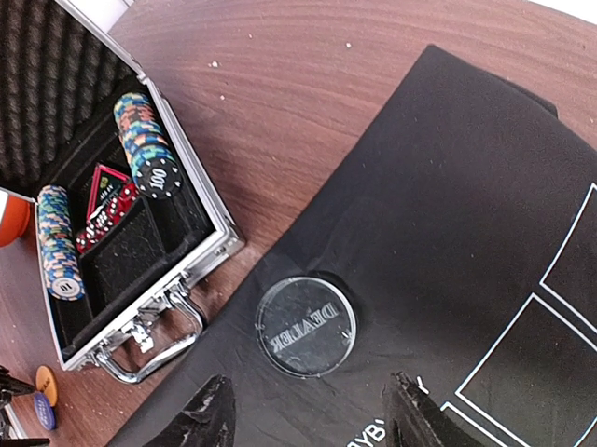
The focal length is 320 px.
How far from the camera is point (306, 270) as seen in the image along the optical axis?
7.43 inches

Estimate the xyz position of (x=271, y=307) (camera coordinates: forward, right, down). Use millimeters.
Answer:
(187, -19, 53)

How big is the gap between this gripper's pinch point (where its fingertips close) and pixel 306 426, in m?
0.101

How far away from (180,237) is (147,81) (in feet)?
0.552

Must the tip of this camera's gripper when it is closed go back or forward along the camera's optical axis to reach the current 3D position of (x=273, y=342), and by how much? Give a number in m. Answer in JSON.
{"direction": "forward", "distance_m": 0.088}

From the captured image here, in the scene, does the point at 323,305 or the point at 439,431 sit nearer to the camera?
the point at 439,431

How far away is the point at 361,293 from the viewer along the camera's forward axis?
175 millimetres

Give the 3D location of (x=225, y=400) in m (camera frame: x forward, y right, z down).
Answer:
(0.088, -0.025, 0.058)

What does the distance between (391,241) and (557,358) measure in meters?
0.126

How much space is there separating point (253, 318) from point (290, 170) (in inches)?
4.11

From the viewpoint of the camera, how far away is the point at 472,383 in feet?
0.468

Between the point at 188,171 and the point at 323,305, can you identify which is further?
the point at 188,171

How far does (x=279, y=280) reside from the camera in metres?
0.193

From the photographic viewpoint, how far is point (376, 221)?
0.596 feet

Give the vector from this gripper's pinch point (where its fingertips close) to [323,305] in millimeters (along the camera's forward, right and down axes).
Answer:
(85, 10, -6)

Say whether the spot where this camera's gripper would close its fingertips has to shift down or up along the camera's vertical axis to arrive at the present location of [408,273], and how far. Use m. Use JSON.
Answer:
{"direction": "up", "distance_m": 0.025}

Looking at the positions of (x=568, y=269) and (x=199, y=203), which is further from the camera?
(x=199, y=203)

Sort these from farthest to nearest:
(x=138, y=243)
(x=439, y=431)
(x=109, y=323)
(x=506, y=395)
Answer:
1. (x=138, y=243)
2. (x=109, y=323)
3. (x=506, y=395)
4. (x=439, y=431)

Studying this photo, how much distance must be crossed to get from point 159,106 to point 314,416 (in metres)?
0.269

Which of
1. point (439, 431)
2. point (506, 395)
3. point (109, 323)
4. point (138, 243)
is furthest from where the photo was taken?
point (138, 243)

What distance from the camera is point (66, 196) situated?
0.280 meters

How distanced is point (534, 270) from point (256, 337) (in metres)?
0.170

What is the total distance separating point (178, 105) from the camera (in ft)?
0.943

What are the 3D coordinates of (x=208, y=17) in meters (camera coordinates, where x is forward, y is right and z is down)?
(0.332, -0.119, -0.259)

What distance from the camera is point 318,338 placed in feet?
0.567

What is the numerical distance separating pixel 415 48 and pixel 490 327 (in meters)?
0.215

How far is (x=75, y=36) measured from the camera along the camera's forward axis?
0.646 feet
